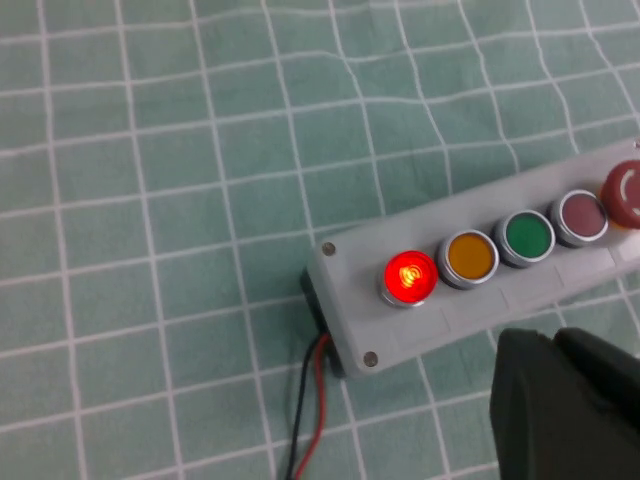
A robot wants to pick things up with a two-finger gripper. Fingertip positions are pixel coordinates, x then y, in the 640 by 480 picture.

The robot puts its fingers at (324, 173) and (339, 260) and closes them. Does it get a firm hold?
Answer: No

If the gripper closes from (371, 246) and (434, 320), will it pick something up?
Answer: Yes

